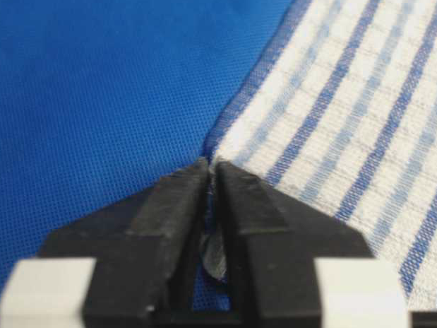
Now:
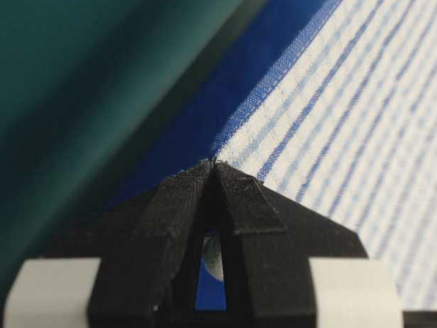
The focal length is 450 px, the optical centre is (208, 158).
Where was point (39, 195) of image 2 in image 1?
out of view
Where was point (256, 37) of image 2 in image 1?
out of view
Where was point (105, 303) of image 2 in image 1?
on the gripper
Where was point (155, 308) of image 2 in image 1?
on the gripper
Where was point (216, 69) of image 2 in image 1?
out of view
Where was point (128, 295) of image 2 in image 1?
on the gripper
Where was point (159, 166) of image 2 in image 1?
out of view
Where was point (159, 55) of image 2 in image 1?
out of view
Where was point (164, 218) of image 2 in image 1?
on the gripper
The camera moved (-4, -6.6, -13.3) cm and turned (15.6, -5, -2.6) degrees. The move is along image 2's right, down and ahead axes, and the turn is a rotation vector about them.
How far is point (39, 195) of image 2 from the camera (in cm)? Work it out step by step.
Match in image 1: out of view, so can't triangulate
Estimated depth ≈ 32.0 cm
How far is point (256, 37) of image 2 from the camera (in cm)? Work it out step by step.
Match in image 1: out of view, so can't triangulate
Estimated depth ≈ 40.4 cm
